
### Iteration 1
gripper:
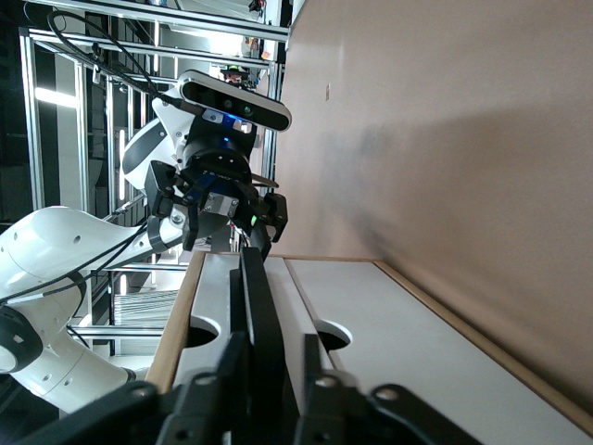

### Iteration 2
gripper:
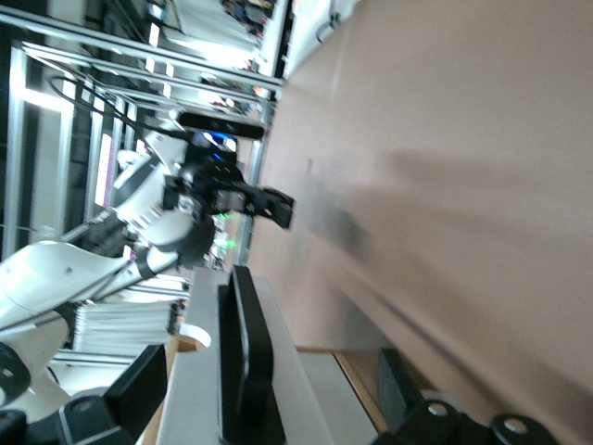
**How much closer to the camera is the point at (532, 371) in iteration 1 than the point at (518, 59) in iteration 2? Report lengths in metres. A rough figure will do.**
0.04 meters

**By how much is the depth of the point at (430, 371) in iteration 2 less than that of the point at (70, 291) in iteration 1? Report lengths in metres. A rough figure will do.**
0.29 meters


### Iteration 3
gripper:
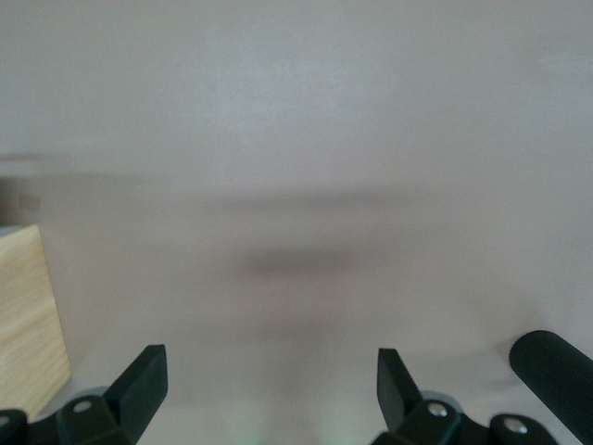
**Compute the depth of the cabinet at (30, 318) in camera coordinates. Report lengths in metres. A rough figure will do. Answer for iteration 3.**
Around 0.50 meters

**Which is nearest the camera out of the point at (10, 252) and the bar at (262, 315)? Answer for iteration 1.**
The bar at (262, 315)

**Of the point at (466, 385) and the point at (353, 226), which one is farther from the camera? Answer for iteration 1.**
The point at (353, 226)

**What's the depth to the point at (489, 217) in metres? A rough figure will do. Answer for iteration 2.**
Around 0.25 meters

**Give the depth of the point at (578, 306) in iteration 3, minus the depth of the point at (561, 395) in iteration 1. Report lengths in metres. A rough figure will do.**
0.40 meters

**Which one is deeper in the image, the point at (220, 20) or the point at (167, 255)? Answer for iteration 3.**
The point at (167, 255)

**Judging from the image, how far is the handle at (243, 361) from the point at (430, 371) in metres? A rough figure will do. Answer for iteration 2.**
Around 0.18 meters

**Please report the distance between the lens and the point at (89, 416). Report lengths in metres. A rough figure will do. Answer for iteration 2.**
Around 0.10 meters

